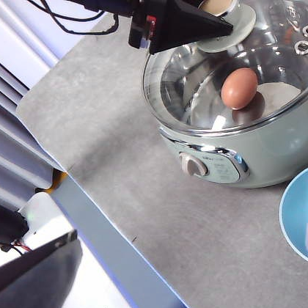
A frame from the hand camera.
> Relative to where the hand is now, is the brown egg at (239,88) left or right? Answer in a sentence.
The lateral correction needed for the brown egg at (239,88) is to the right.
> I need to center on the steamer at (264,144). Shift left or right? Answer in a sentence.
For alignment with the steamer at (264,144), the direction of travel is right.
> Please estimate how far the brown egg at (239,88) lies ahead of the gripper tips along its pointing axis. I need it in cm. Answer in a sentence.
In the gripper's forward direction, the gap from the tips to the brown egg at (239,88) measures 31.5cm.
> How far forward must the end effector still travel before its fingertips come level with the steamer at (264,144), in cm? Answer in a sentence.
Measured along the approach axis, the fingertips are short of the steamer at (264,144) by 20.8cm.
